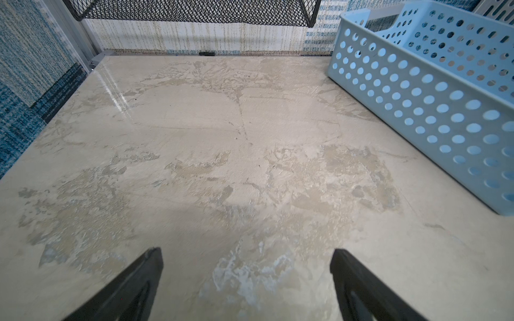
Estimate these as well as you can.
TCP correction for the light-blue perforated basket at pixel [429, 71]: right 7.4 inches, then up 3.0 inches
gripper advance to level with the light-blue perforated basket: 5.7 inches
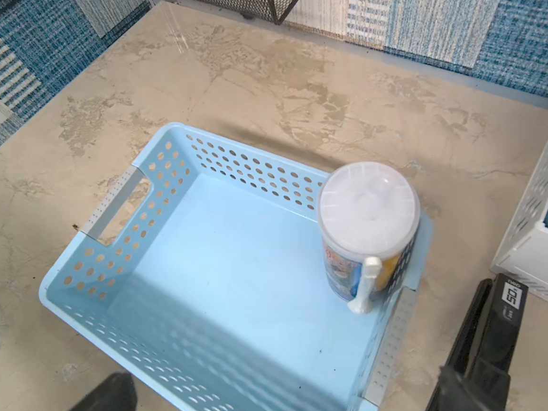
gripper advance to level with the light-blue basket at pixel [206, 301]: 8.2 inches
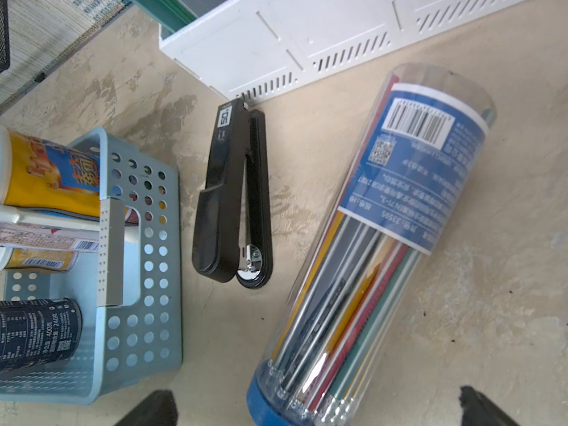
gripper advance to level with the black stapler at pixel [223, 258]: 4.9 inches
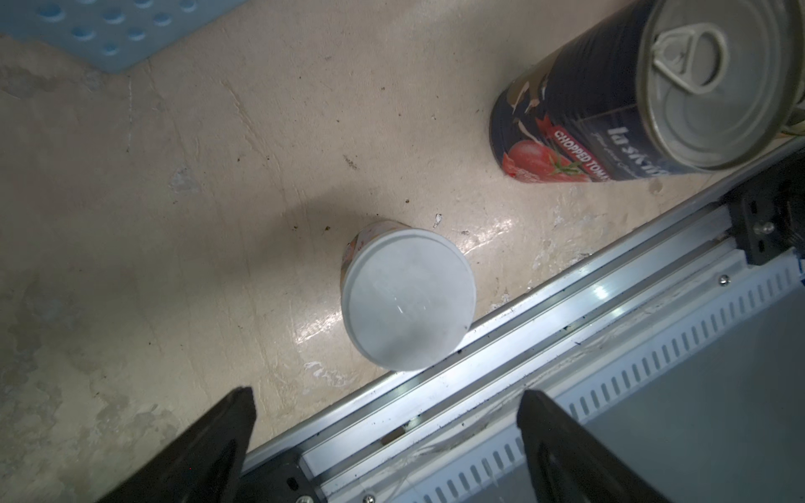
gripper advance to level with the blue basket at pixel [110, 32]: 3.9 inches
